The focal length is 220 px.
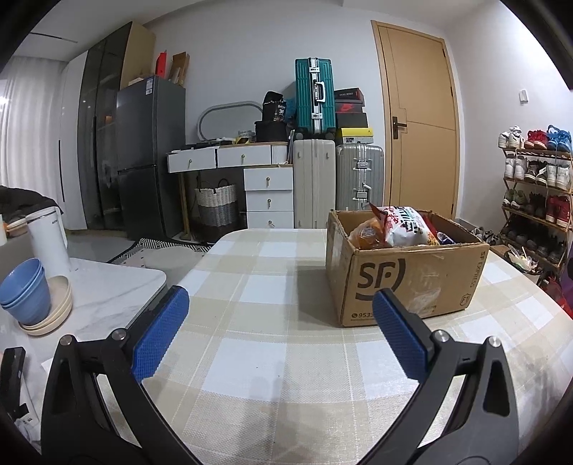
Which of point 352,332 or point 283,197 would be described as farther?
point 283,197

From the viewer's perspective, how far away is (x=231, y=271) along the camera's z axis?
37.4cm

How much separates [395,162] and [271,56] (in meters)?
1.69

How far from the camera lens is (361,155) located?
1594mm

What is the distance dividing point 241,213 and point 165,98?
4.212ft

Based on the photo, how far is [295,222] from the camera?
1793 mm

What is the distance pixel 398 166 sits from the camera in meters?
2.07

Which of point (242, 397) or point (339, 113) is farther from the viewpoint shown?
point (339, 113)

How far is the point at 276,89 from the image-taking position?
5.945 ft

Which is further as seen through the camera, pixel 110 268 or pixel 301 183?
pixel 301 183

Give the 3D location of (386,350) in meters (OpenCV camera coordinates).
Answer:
(0.118, 0.139, 0.197)

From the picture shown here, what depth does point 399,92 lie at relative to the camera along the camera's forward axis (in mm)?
1824

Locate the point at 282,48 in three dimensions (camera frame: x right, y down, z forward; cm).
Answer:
(1.4, -177.5, 168.8)

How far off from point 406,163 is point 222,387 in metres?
2.50

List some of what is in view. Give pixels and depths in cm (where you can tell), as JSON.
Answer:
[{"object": "table", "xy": [272, 361], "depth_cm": 19.3}, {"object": "shoe rack", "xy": [537, 186]}, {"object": "wooden door", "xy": [419, 122], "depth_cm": 190.1}, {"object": "orange packet", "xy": [365, 234]}, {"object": "white-and-red chip bag", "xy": [405, 227]}, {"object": "cardboard SF Express box", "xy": [405, 272], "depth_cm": 20.7}]

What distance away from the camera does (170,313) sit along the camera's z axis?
8.3 centimetres

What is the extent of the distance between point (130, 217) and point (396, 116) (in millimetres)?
2861

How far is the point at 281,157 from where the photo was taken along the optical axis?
5.434ft
